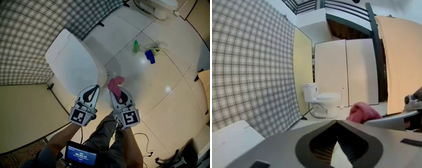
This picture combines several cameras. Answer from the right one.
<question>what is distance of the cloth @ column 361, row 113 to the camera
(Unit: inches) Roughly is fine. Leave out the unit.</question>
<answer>5</answer>
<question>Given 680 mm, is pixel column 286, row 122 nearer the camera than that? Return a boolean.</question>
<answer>false</answer>
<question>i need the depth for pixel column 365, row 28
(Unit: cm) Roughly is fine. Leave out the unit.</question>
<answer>145</answer>
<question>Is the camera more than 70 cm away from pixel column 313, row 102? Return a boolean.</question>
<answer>true</answer>
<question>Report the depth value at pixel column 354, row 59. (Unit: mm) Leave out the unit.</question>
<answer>1521</answer>
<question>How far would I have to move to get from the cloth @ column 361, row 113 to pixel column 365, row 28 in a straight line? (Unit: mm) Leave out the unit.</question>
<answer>2442</answer>
